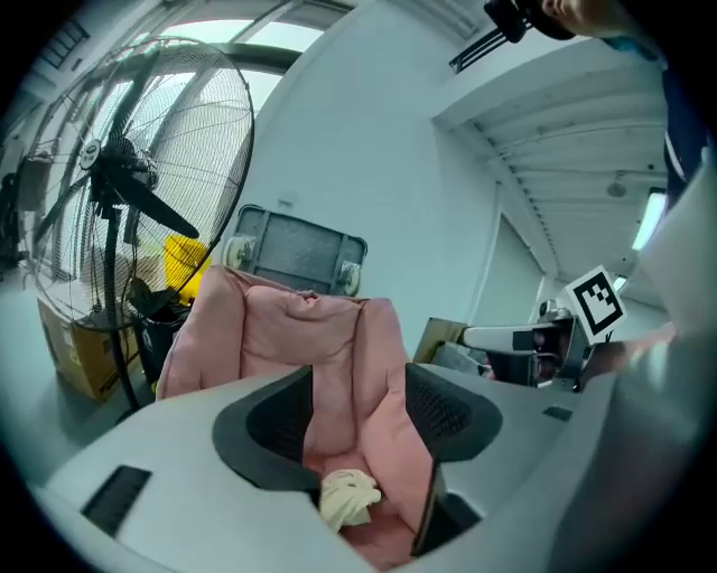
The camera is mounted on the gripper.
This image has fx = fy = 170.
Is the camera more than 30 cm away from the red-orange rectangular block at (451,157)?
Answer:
not in the image
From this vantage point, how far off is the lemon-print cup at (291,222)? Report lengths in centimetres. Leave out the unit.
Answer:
no lemon-print cup in view
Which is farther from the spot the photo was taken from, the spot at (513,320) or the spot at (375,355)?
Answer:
spot at (513,320)
